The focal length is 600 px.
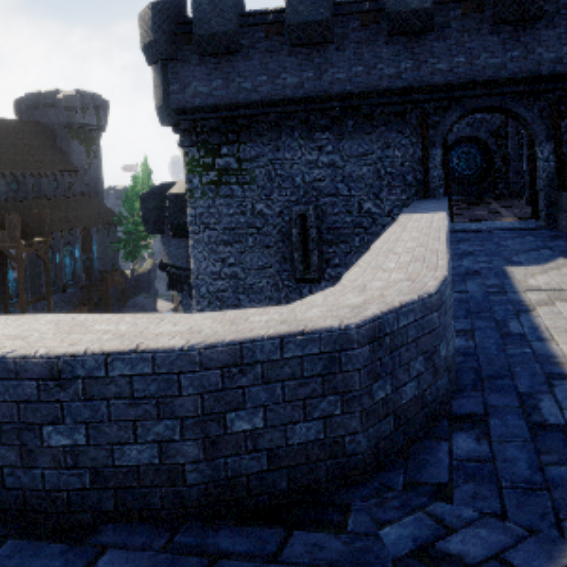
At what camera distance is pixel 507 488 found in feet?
12.5

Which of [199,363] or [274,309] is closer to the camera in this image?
[199,363]

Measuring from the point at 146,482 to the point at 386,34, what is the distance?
16184 mm

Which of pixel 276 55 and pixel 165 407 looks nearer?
pixel 165 407

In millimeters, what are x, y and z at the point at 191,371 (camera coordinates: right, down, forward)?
(-523, 480, 3664)

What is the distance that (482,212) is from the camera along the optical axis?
77.1ft

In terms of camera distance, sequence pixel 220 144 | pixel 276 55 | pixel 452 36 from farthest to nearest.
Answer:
pixel 220 144 > pixel 276 55 > pixel 452 36

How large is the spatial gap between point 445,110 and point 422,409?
48.5ft

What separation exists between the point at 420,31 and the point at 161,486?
1596cm

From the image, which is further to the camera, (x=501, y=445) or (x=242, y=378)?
(x=501, y=445)

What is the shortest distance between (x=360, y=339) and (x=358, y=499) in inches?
36.8

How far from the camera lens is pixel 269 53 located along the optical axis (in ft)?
59.1

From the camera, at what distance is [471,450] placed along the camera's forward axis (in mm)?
4343

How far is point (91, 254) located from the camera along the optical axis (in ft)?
214

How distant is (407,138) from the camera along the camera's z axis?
17.9 m

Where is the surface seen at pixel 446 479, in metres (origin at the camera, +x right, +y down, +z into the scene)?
(1.04, 1.20, 4.02)

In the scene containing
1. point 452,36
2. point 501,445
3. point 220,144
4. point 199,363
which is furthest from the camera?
point 220,144

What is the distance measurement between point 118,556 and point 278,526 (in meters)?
0.86

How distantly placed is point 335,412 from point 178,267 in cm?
2251

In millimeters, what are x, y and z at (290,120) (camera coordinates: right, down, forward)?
(221, -5269, 18731)

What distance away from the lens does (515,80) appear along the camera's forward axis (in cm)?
1633

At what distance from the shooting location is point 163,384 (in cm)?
368

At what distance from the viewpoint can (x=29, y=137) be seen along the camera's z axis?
62.2 metres
